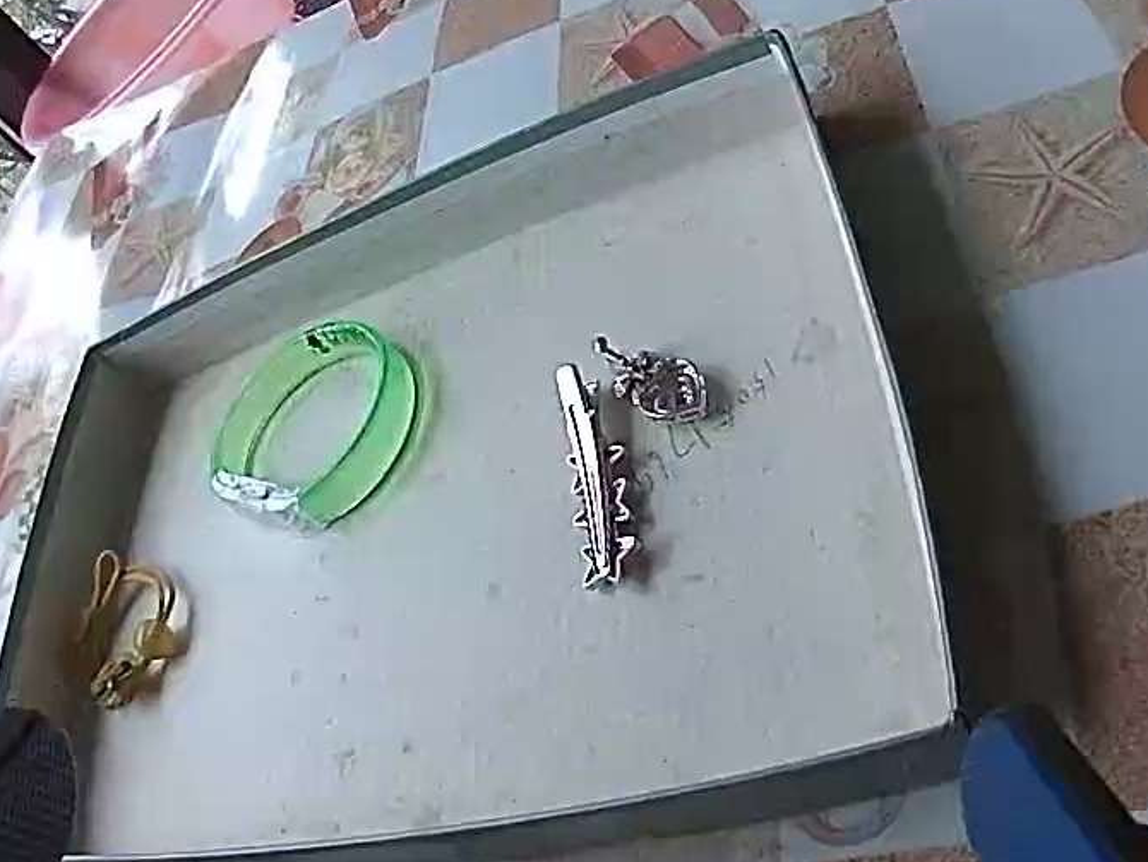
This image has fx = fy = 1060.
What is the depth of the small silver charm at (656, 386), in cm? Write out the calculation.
Real span ≈ 2.9 cm
Opposite edges: (611, 376), (711, 399)
Span in the image = √((711 - 611)² + (399 - 376)²) = 103 px
Depth = focal length × real span / span in the image = 1060 × 2.9 / 103 = 29.8 cm
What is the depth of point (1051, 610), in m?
0.201
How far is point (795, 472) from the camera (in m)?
0.249
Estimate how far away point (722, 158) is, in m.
0.323
